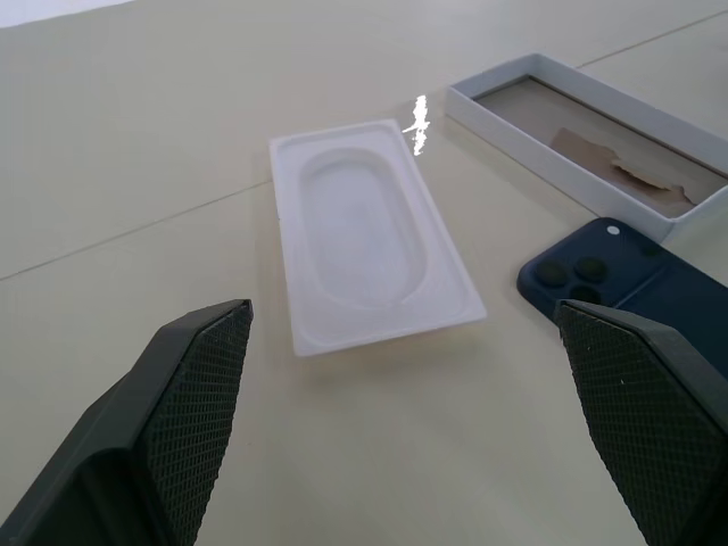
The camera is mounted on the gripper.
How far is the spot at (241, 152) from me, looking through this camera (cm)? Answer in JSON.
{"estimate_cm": 30.3}

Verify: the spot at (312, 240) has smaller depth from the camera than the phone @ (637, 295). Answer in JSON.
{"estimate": false}

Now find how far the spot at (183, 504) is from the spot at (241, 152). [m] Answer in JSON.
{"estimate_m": 0.271}

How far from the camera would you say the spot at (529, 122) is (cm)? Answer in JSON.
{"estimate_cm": 31.3}

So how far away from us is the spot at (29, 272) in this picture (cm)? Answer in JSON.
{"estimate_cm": 24.5}

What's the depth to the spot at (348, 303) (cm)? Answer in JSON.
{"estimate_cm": 21.8}

